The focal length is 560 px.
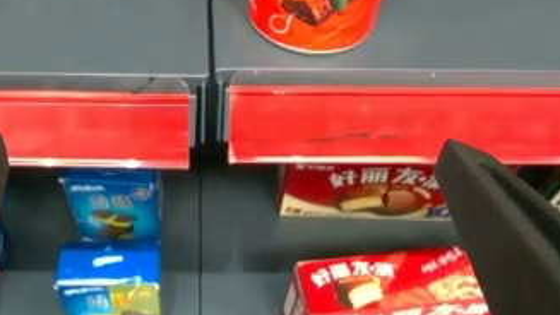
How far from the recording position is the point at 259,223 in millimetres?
712

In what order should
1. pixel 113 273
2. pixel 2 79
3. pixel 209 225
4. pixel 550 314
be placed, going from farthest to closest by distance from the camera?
pixel 209 225
pixel 113 273
pixel 2 79
pixel 550 314

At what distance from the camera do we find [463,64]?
0.976 ft

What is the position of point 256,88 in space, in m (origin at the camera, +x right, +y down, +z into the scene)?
(-0.013, -0.034, 0.281)

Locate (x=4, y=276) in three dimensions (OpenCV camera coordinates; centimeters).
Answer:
(-32.5, 14.1, 61.6)

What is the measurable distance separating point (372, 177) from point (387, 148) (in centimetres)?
38.4

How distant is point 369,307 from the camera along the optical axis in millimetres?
553

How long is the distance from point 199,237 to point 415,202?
0.885 ft

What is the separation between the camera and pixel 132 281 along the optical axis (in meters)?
0.51

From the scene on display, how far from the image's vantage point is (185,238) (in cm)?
68.5

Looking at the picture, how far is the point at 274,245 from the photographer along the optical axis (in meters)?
0.69

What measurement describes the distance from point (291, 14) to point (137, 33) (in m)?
0.08

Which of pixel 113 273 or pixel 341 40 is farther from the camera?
pixel 113 273

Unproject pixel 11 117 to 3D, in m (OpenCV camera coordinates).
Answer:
(-0.136, -0.021, 0.267)

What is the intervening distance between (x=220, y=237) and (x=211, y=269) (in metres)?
0.05

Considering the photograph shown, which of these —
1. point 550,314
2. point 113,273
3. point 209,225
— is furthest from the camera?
point 209,225

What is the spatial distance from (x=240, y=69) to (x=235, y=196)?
460 millimetres

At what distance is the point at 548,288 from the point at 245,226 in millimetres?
621

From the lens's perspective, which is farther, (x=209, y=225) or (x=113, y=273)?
(x=209, y=225)

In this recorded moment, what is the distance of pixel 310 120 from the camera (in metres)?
0.29

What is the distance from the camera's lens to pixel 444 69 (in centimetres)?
29.5

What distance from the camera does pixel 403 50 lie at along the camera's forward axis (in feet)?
0.98

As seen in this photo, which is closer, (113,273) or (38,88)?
(38,88)
